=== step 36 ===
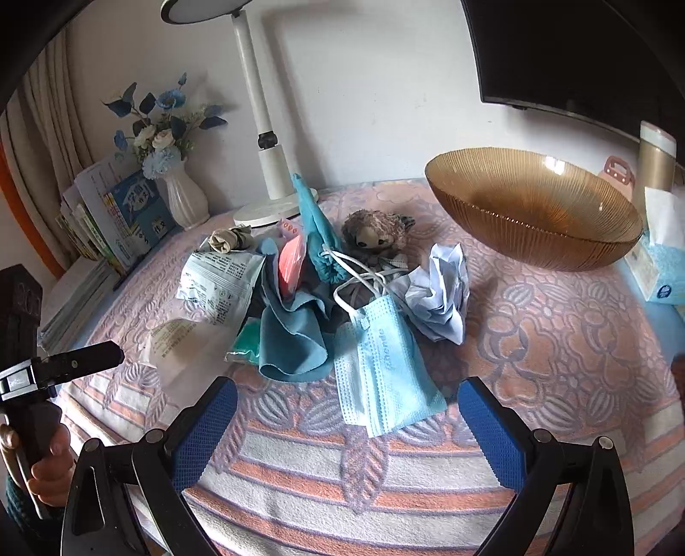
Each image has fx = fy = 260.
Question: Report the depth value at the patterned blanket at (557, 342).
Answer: In this image, the depth of the patterned blanket at (557, 342) is roughly 152 millimeters.

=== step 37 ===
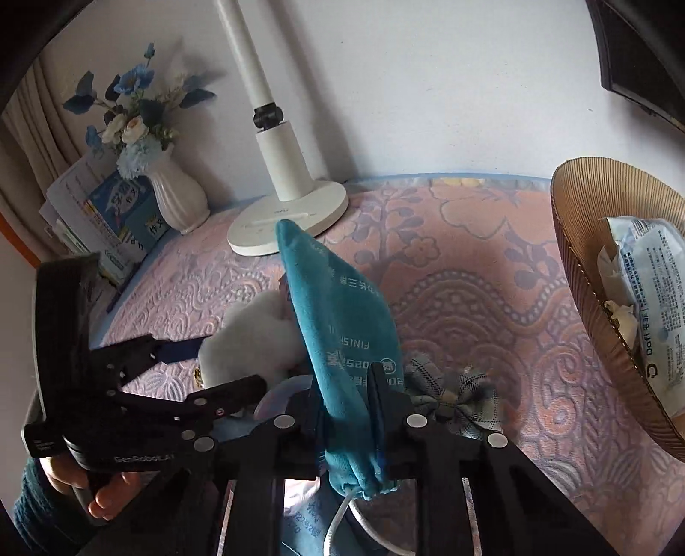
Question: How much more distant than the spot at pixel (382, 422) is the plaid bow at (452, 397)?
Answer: Behind the spot at pixel (382, 422), at a greater camera distance, sits the plaid bow at (452, 397), by 41 millimeters.

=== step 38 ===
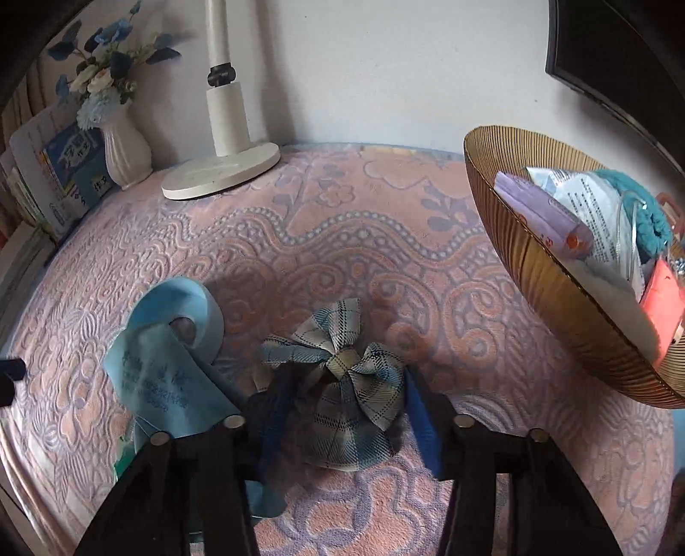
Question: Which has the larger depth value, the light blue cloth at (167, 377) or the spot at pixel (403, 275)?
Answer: Depth comparison of the light blue cloth at (167, 377) and the spot at pixel (403, 275): the farther is the spot at pixel (403, 275).

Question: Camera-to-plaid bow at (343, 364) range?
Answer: The camera is separated from the plaid bow at (343, 364) by 109 millimeters.

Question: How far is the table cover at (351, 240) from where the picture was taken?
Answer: Relative to the camera, the table cover at (351, 240) sits at a depth of 180 millimeters.

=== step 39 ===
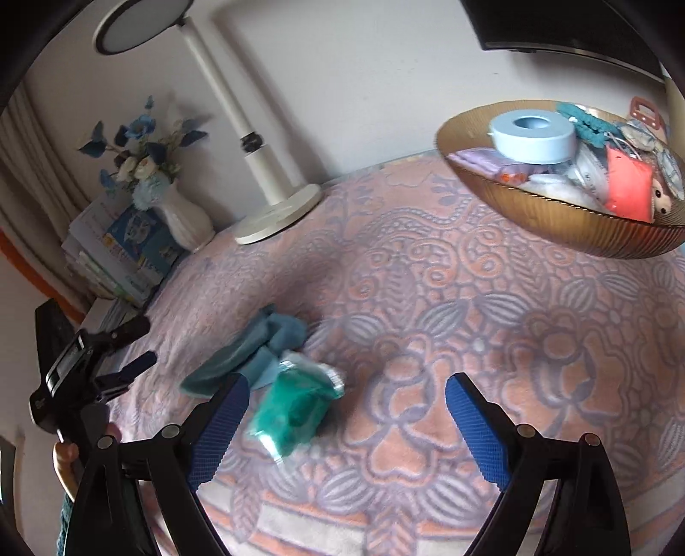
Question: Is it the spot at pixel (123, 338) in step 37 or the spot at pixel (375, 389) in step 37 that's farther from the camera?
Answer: Of the spot at pixel (123, 338) in step 37 and the spot at pixel (375, 389) in step 37, the camera is farther from the spot at pixel (123, 338) in step 37.

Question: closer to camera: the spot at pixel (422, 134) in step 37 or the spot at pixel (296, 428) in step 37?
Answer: Between the spot at pixel (422, 134) in step 37 and the spot at pixel (296, 428) in step 37, the lens is nearest to the spot at pixel (296, 428) in step 37.

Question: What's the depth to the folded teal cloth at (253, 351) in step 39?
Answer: The distance from the camera to the folded teal cloth at (253, 351) in step 39 is 195 millimeters.

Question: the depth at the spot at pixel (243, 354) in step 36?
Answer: From where the picture was taken, the spot at pixel (243, 354) in step 36 is about 186 millimeters away.

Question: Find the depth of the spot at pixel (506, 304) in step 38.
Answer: The spot at pixel (506, 304) in step 38 sits 141 millimeters from the camera.

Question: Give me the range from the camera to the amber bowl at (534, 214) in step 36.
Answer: The amber bowl at (534, 214) in step 36 sits 280 millimeters from the camera.

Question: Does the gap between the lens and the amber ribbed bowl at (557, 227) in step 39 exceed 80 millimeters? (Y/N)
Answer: Y

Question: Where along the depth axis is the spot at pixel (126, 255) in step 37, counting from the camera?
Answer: Measured from the camera, the spot at pixel (126, 255) in step 37 is 427 millimeters away.

